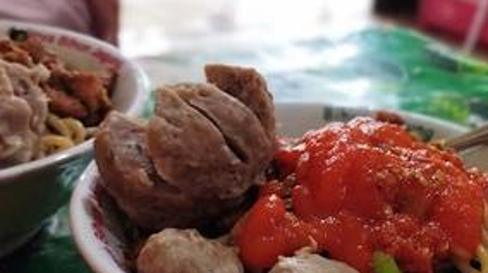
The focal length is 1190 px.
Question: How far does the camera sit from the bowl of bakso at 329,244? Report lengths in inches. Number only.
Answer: 14.8

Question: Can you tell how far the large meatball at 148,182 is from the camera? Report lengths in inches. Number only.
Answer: 14.6

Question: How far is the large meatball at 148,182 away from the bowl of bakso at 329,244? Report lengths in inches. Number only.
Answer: 2.4

